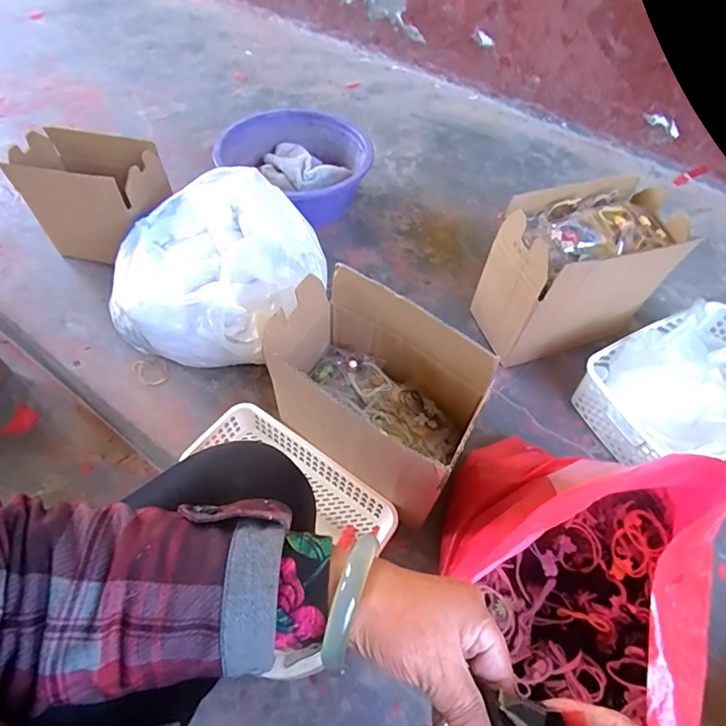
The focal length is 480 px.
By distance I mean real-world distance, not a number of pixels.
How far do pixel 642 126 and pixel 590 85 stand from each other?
15.2 centimetres

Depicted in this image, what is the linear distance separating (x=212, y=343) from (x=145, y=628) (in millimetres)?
450

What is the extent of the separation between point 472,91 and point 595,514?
115.7 centimetres

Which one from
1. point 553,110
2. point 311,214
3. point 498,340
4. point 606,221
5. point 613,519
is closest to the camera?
point 613,519

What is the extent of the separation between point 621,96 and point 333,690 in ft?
4.30

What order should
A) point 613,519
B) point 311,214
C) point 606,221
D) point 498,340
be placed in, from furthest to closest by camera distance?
point 311,214 > point 498,340 > point 606,221 > point 613,519

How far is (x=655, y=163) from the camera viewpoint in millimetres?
1120

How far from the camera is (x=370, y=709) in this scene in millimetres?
655

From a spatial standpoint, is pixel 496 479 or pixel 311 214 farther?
pixel 311 214

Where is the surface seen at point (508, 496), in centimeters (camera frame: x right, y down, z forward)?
(17.1, 15.6, 56.2)

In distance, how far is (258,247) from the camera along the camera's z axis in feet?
2.29

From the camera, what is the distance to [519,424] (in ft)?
2.38

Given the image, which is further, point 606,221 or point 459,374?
point 606,221

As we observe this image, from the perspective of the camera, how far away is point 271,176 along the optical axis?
93.5cm

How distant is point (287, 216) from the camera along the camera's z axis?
73.3 centimetres

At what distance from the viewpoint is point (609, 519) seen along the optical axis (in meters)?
0.53

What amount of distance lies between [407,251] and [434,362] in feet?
1.28

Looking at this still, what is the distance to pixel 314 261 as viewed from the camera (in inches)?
29.08

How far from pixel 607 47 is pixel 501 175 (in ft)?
1.18

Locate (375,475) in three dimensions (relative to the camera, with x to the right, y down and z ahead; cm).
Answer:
(1.4, 12.7, 54.4)

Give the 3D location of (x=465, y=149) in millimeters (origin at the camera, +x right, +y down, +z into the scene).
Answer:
(243, -508, 1143)

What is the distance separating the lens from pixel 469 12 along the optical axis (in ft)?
3.90

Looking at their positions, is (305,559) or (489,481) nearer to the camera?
(305,559)
